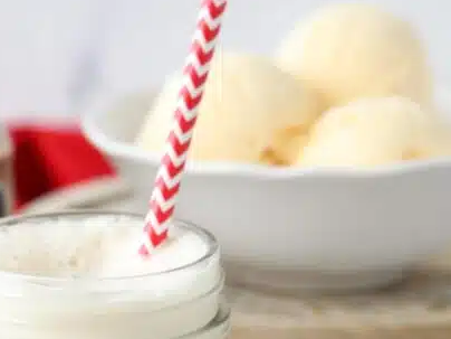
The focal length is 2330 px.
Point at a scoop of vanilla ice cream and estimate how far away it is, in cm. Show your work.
Pixel: (238, 113)
Opposite edges: (144, 122), (319, 104)
Size in pixels = √((319 − 144)² + (122 − 104)²) = 176 px
Actual size ≈ 5.6 cm
Distance = focal length × actual size ÷ size in pixels = 2330 × 5.6 ÷ 176 = 74.1 cm
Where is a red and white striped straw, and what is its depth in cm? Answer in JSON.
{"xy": [181, 124], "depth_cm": 57.8}
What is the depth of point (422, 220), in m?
0.725
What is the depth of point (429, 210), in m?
0.723
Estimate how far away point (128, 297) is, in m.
0.556
